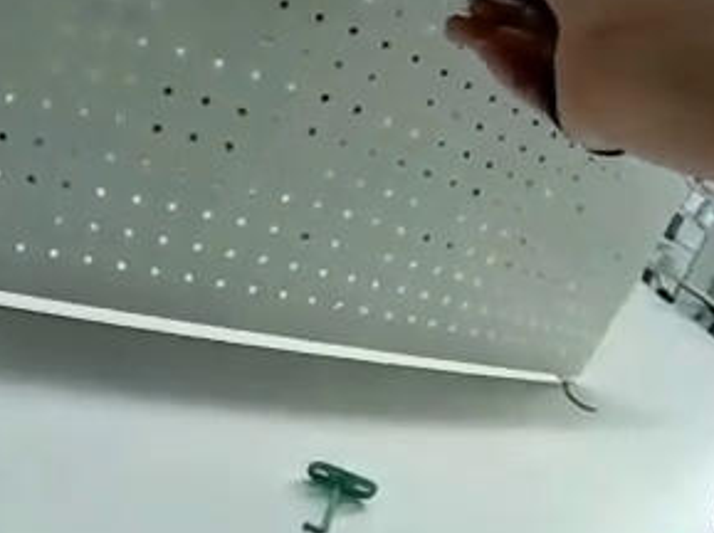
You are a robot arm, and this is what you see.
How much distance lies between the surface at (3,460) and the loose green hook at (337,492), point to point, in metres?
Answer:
0.199
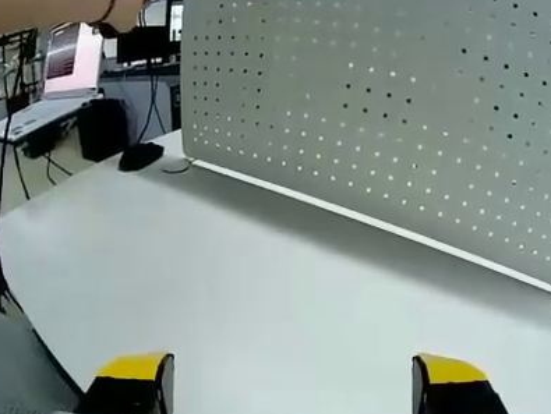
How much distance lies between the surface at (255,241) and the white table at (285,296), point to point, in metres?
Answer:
0.091
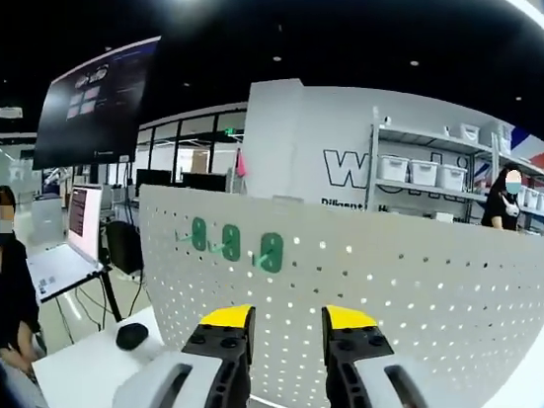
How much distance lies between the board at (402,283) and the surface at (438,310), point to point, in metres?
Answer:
0.060
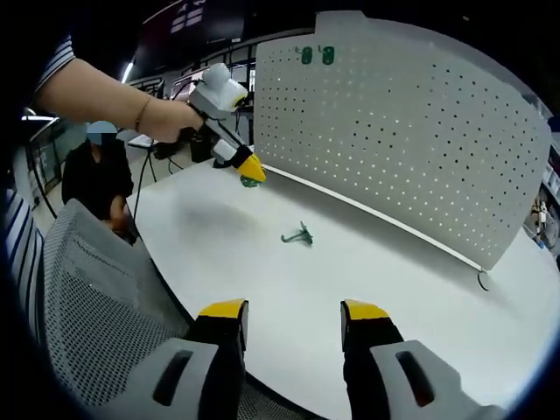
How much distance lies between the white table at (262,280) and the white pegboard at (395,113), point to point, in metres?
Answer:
0.350
